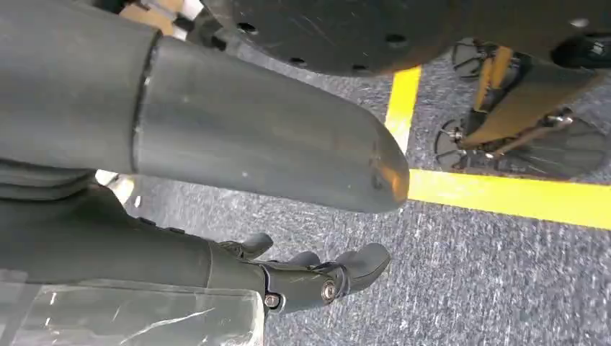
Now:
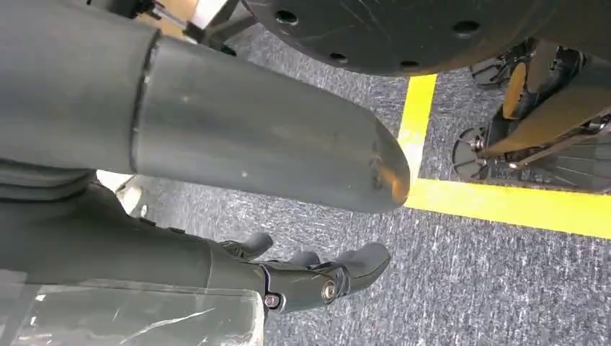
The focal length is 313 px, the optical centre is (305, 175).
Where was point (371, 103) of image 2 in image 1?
[358, 94]
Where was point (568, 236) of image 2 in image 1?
[540, 222]
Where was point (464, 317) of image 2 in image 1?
[443, 300]
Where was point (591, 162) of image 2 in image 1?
[561, 152]
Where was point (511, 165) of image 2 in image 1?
[488, 155]
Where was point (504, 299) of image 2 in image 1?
[480, 282]
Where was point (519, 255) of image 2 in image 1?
[495, 241]
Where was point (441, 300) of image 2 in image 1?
[422, 284]
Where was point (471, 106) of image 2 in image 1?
[453, 98]
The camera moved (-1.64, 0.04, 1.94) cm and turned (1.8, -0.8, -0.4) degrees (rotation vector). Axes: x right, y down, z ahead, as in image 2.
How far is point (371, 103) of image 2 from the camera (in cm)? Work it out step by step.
Same point in image 1: (358, 94)
Lens distortion: small
Corrected for the turn = (358, 94) rotated by (-1.8, 0.8, 0.4) degrees = (363, 105)
Parallax in x = 363 − 371 = -8 px, too small to triangulate
Estimated depth ≈ 78.8 cm
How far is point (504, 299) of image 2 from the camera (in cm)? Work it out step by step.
Same point in image 1: (480, 282)
Lens distortion: small
Corrected for the turn = (480, 282) rotated by (-1.8, 0.8, 0.4) degrees = (487, 295)
Parallax in x = 487 − 504 = -17 px
Pixels from centre = 487 − 305 = 182 px
Depth = (focal length × move right − pixels from centre × move ahead) / parallax = (313 × (-1.64) − 182 × 1.94) / (-17) = (-513.32 − 353.08) / (-17) = -866.4 / (-17) = 51.0 cm
